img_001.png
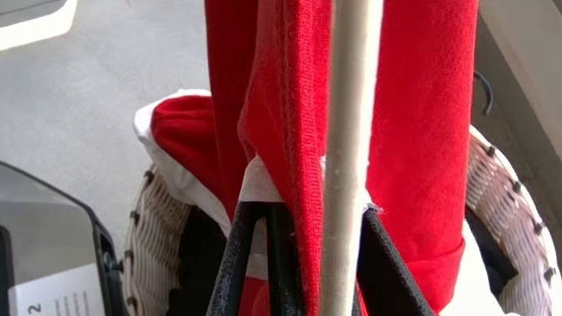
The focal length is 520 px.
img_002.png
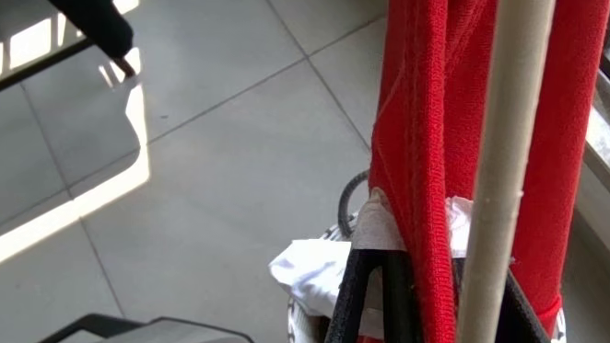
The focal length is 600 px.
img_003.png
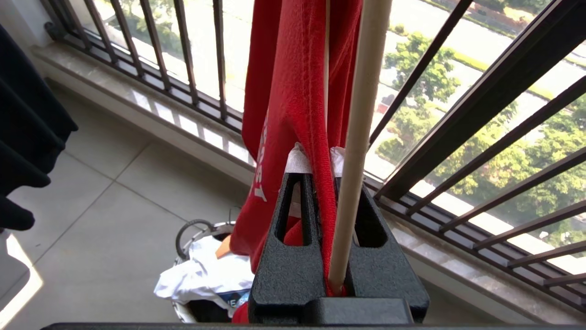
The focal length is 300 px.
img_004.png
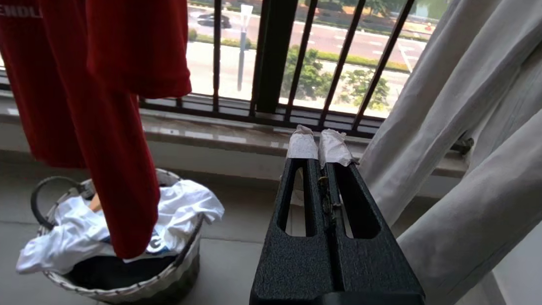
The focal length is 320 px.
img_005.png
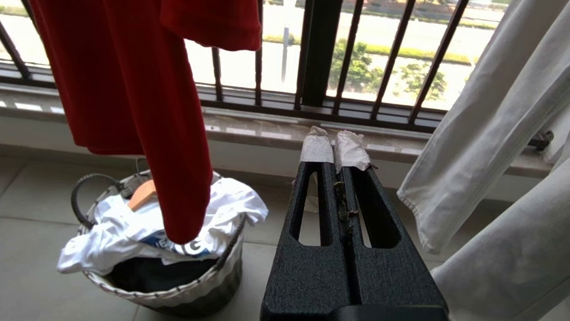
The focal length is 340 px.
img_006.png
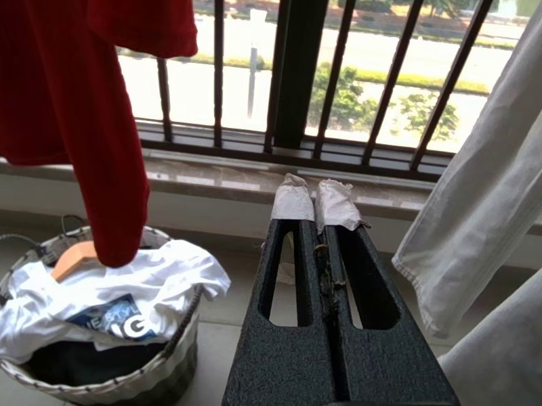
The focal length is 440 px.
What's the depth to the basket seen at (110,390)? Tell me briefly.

69.7cm, roughly.

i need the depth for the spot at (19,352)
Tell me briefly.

Roughly 74.2cm.

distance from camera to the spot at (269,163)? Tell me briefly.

Depth: 111.7cm.

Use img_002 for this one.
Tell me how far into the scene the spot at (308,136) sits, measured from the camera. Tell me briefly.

I'd estimate 130.9cm.

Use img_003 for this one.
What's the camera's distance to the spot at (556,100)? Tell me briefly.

The depth is 56.6cm.

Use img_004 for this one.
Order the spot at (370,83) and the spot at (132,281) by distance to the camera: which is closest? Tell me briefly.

The spot at (132,281) is closer.

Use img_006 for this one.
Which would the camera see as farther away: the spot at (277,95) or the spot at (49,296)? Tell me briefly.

Farther: the spot at (277,95)

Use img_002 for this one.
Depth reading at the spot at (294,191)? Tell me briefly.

125.4cm, roughly.

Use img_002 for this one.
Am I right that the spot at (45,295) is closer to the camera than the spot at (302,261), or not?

No

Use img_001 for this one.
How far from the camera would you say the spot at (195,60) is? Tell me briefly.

94.3cm or so.

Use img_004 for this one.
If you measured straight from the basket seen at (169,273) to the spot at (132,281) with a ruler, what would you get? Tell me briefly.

About 9.0cm apart.

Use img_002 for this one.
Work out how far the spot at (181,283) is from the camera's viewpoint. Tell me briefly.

Maybe 120.3cm.

